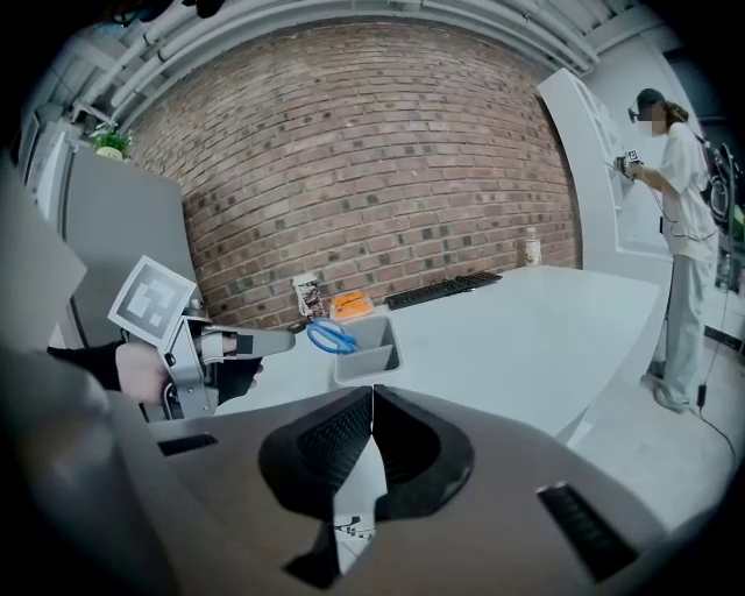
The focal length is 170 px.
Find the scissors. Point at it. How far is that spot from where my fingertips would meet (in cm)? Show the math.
Where the fingertips would meet: pixel (362, 381), depth ≈ 10.7 cm
Scissors: pixel (327, 330), depth ≈ 26.2 cm
Ahead = object depth − fingertip depth = 26.2 − 10.7 = 15.5 cm
Right of the fingertips ≈ -6.3 cm
Down from the fingertips ≈ -0.5 cm
Distance = √(ahead² + right² + down²) = √(15.5² + (-6.3)² + (-0.5)²) = 16.7 cm
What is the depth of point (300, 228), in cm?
60.6
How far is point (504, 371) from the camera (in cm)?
21.3
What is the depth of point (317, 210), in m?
0.596
